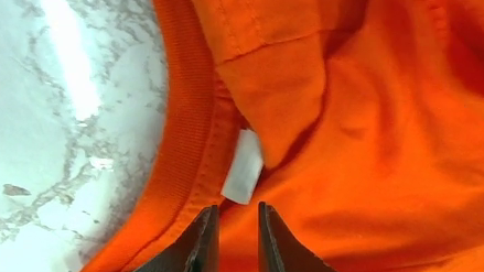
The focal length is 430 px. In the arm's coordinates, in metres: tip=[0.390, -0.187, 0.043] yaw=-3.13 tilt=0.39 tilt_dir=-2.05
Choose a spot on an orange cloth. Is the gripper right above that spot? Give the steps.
Orange cloth: at (395, 40)
Spot straight below the gripper: (232, 204)
Offset right in the picture ≈ 0.058 m
Offset up in the picture ≈ 0.053 m
Picture right, in the arm's axes = (cos(yaw), sin(yaw)) = (cos(-3.13), sin(-3.13)) = (-1.000, -0.012)
Picture up, in the arm's axes = (-sin(yaw), cos(yaw)) = (0.012, -1.000)
Move = offset right × picture right + offset up × picture up = 0.058 × (-1.000, -0.012) + 0.053 × (0.012, -1.000) = (-0.057, -0.054) m
Goal = tip + move = (0.390, -0.187) + (-0.057, -0.054) = (0.333, -0.241) m
Length of the move = √((-0.057)² + (-0.054)²) = 0.079 m
Lined up (within 0.02 m)? 0.079 ≥ 0.02, so no
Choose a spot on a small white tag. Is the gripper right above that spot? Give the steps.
Small white tag: at (248, 163)
Spot straight below the gripper: (232, 204)
Offset right in the picture ≈ 0.006 m
Offset up in the picture ≈ 0.015 m
Picture right, in the arm's axes = (cos(yaw), sin(yaw)) = (cos(-3.13), sin(-3.13)) = (-1.000, -0.012)
Picture up, in the arm's axes = (-sin(yaw), cos(yaw)) = (0.012, -1.000)
Move = offset right × picture right + offset up × picture up = 0.006 × (-1.000, -0.012) + 0.015 × (0.012, -1.000) = (-0.006, -0.015) m
Goal = tip + move = (0.390, -0.187) + (-0.006, -0.015) = (0.384, -0.202) m
Length of the move = √((-0.006)² + (-0.015)²) = 0.016 m
Lined up (within 0.02 m)? 0.016 < 0.02, so yes
